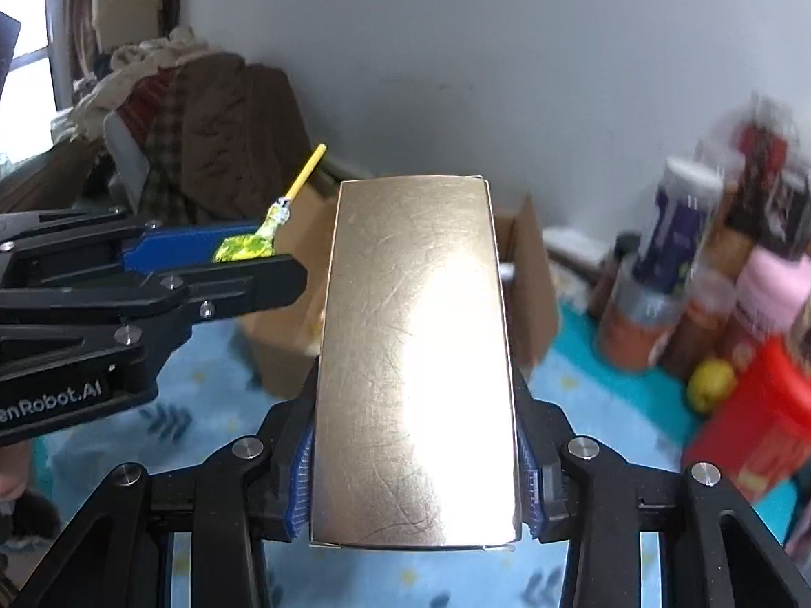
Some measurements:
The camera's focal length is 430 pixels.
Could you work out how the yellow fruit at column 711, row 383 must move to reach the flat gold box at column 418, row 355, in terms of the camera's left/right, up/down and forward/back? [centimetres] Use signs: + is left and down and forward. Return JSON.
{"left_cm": 29.6, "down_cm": -10.8, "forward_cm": -24.5}
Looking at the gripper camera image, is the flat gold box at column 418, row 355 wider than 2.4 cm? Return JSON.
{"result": true}
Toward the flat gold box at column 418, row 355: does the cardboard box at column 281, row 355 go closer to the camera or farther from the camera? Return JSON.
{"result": "closer"}
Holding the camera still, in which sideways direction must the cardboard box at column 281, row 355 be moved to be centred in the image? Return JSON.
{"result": "right"}
